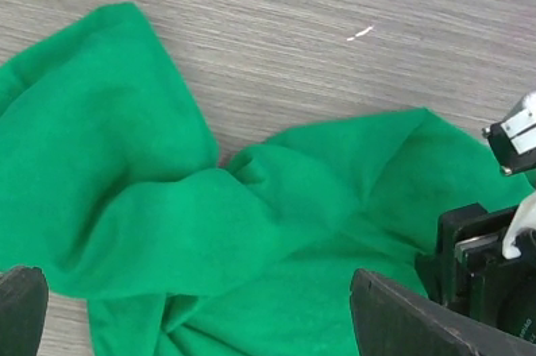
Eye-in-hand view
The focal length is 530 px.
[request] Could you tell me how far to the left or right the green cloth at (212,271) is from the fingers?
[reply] Right 0.6 cm
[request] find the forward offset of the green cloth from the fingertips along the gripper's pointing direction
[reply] 8.6 cm
